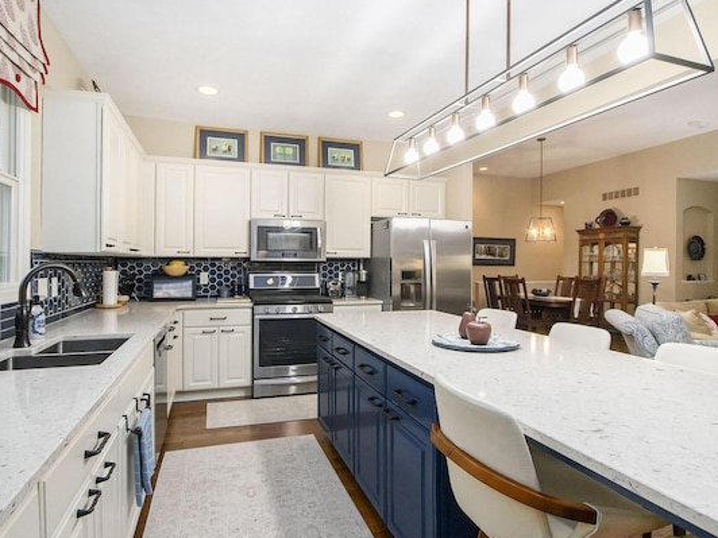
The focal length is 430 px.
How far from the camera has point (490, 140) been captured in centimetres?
451

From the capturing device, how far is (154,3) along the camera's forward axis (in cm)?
235

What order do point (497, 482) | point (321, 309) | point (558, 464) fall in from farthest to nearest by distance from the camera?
point (321, 309), point (558, 464), point (497, 482)

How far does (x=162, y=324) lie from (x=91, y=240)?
25.1 inches

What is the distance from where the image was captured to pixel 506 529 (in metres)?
1.06

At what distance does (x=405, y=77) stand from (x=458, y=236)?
189 centimetres

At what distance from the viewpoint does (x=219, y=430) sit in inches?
125

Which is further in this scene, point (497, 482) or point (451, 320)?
point (451, 320)

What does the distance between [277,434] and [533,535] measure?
240cm

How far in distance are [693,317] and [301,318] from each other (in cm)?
399

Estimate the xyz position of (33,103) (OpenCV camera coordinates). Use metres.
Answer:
(-1.65, -0.84, 2.13)

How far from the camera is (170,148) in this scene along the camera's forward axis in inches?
169

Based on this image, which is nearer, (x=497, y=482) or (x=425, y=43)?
(x=497, y=482)

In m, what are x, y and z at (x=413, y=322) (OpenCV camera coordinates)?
(0.33, 0.33, 2.65)

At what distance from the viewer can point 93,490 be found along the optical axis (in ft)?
3.86

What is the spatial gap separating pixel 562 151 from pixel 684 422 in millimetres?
5855

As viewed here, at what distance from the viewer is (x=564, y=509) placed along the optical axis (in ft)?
3.09

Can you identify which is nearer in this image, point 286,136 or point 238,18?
point 238,18

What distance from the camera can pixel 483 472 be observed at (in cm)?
105

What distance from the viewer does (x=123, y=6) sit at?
2.37 metres

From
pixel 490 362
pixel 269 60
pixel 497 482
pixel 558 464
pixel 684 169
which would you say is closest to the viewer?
pixel 497 482

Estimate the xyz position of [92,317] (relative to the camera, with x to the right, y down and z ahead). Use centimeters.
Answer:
(-176, 32, 277)

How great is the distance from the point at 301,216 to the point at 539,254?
17.6ft
